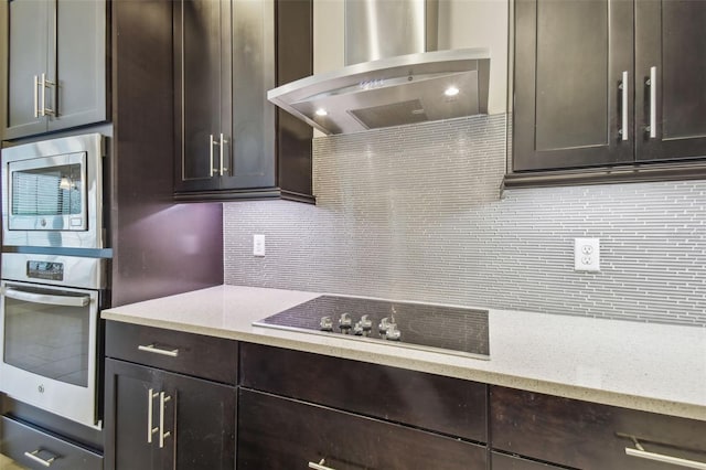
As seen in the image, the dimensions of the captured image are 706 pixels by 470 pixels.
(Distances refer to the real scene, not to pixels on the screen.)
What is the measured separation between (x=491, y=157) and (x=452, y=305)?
2.07 feet

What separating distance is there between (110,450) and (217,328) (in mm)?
754

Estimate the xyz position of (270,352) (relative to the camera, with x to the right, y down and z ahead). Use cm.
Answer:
(-25, 36, 102)

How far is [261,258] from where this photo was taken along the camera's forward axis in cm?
178

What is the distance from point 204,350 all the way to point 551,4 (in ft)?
4.98

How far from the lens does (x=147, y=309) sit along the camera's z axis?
1311 millimetres

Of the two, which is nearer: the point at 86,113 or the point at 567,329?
the point at 567,329

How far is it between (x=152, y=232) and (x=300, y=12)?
120cm

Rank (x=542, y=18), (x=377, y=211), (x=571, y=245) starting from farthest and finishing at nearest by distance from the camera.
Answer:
(x=377, y=211) > (x=571, y=245) > (x=542, y=18)

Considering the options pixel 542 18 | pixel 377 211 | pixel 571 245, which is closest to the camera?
pixel 542 18

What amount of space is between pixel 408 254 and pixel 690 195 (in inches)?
38.4

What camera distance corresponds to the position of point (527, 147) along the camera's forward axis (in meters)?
1.00

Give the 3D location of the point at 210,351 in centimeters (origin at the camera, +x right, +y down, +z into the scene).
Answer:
(-48, 39, 111)

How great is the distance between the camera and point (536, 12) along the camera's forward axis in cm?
99

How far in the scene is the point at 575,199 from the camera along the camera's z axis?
123 centimetres

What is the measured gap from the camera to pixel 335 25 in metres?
1.60

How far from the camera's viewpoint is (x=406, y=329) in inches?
42.5

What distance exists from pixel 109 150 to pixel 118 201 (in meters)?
0.20

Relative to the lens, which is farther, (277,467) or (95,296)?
(95,296)

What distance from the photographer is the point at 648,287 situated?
1152 mm

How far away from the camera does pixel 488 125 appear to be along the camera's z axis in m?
1.35

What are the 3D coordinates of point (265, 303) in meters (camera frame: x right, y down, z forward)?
(-0.38, 0.30, 1.43)

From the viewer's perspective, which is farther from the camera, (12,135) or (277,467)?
(12,135)
